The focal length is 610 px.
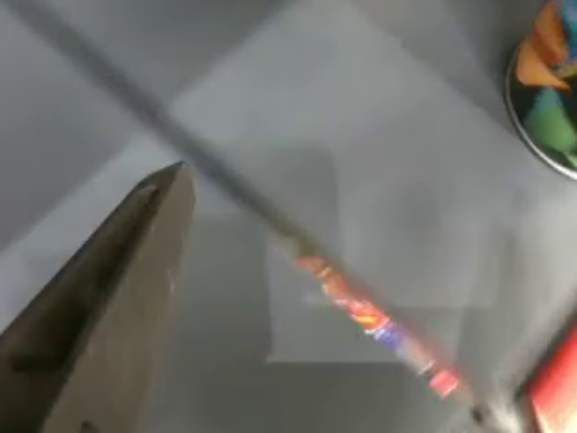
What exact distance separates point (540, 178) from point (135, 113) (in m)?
0.13

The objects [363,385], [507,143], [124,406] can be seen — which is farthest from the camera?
[507,143]

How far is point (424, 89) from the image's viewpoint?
199 mm

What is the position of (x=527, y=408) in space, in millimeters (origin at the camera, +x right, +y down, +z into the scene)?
(67, 54, 163)

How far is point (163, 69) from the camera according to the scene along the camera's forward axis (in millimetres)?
210

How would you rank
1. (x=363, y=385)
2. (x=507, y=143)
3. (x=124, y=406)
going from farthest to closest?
(x=507, y=143), (x=363, y=385), (x=124, y=406)

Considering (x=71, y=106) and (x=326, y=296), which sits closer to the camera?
(x=326, y=296)

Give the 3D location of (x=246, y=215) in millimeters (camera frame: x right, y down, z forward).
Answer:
(-12, 0, 188)

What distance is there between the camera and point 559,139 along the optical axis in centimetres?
17.1

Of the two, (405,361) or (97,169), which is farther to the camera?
(97,169)

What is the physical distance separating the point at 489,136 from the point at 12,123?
151mm

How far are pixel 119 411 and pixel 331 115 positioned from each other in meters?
0.13

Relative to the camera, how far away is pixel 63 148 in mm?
201

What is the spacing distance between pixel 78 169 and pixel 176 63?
46 mm

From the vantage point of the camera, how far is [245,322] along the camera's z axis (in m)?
0.18

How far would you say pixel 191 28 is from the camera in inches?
8.47

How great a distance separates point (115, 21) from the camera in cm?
21.8

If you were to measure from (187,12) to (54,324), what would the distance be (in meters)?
0.15

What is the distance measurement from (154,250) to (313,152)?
0.09 m

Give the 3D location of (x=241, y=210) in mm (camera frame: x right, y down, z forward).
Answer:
(-13, -2, 189)

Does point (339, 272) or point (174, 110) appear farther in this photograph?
point (174, 110)

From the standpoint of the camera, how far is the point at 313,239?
0.602 feet

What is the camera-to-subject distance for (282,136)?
0.20m
